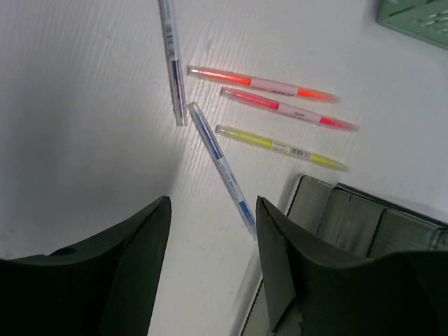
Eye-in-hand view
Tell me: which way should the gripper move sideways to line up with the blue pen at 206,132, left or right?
left
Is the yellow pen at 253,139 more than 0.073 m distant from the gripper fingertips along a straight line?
yes
